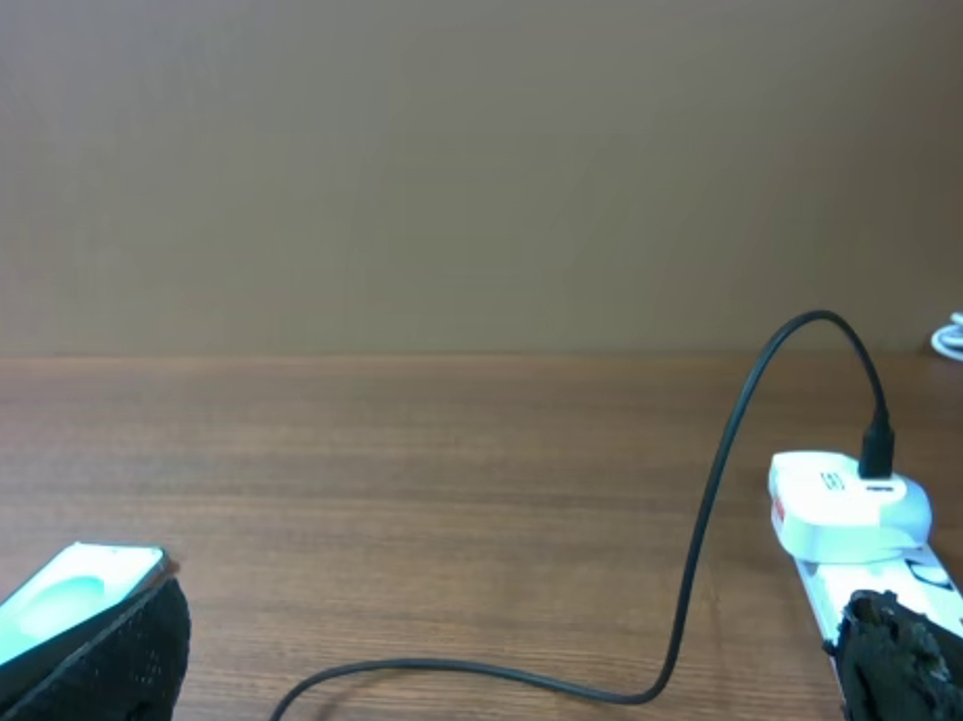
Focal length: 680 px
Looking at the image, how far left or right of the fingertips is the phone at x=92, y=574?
Should be 237 millimeters to the left.
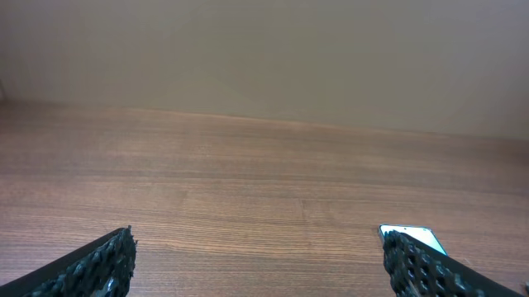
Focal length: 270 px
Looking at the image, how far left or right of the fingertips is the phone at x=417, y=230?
Should be 200 millimeters to the right.
